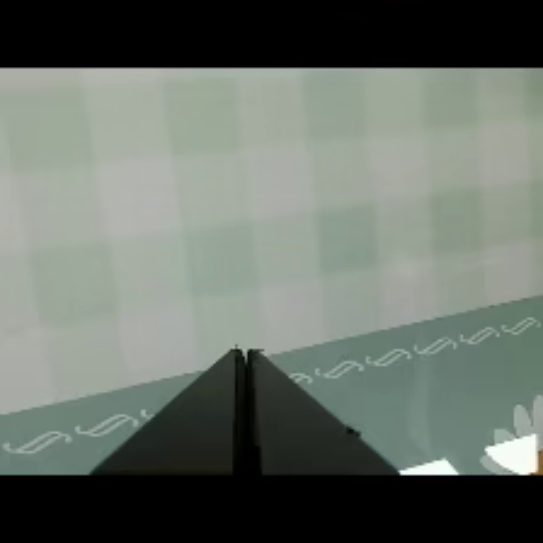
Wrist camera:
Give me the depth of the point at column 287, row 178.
About 12.9 inches

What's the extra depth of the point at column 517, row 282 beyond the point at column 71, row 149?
About 4.1 inches

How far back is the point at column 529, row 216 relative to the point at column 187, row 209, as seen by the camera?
About 3.1 inches

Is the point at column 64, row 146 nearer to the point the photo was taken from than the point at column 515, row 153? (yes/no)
Yes

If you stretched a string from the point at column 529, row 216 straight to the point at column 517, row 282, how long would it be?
About 1.7 inches

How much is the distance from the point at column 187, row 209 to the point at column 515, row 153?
About 8.7 inches

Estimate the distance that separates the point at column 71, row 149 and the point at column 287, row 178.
About 4.6 inches

